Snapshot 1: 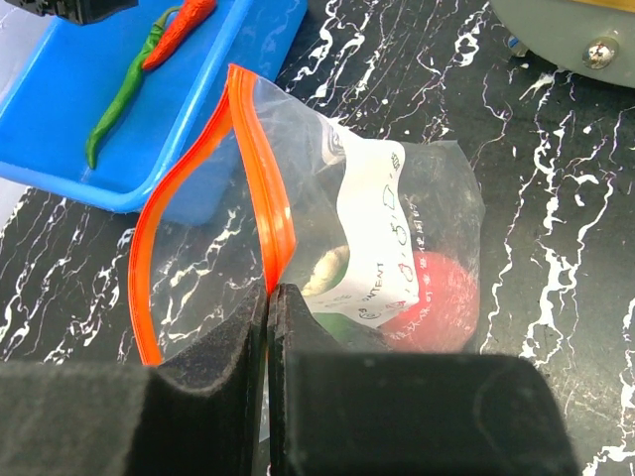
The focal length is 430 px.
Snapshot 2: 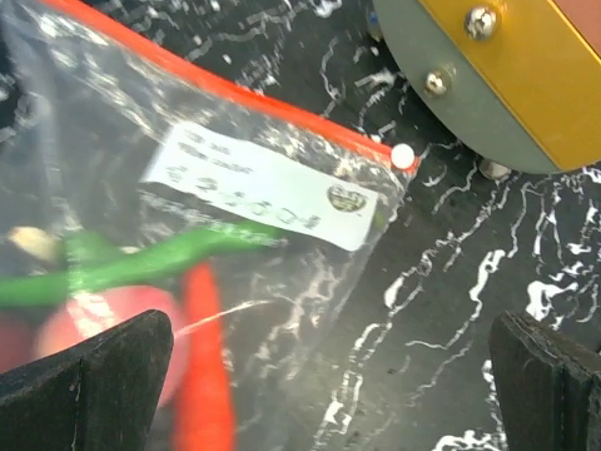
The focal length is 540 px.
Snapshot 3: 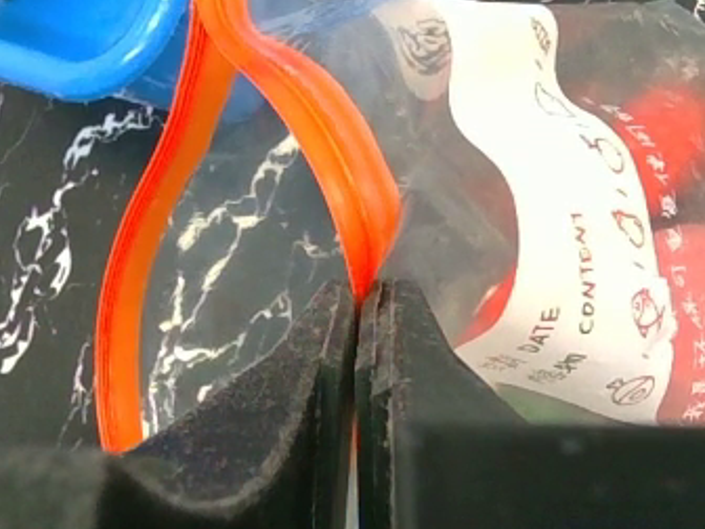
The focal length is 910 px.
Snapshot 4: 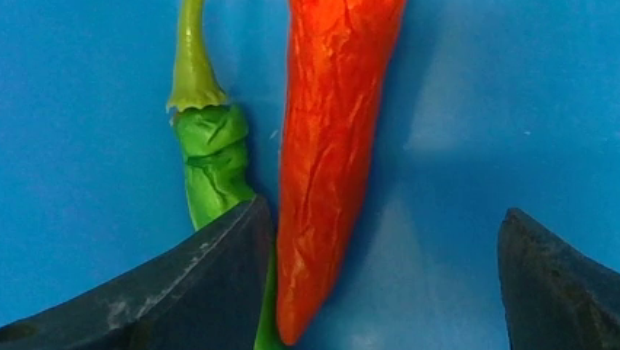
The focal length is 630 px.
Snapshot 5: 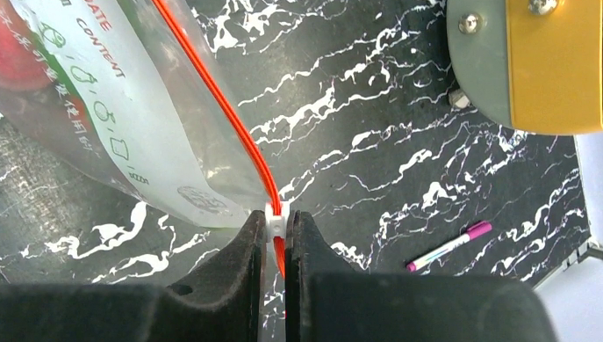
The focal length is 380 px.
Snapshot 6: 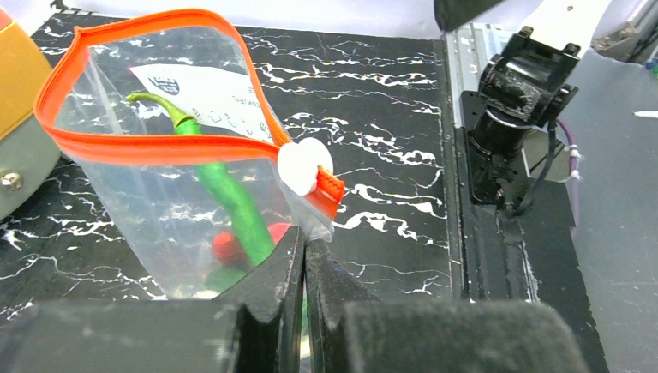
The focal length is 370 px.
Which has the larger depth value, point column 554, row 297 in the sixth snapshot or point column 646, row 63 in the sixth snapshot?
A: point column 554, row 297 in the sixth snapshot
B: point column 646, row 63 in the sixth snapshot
B
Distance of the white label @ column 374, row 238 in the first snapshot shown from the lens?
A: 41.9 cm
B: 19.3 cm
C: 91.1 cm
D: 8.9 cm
B
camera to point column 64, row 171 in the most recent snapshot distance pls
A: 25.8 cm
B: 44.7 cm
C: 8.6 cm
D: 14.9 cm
B
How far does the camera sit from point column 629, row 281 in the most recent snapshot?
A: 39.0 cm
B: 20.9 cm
A
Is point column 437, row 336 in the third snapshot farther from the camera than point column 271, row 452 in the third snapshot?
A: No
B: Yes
B
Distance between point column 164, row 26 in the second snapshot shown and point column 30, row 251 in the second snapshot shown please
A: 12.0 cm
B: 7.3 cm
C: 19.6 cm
C
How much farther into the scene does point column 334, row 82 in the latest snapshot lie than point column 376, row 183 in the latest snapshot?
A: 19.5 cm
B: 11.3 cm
B
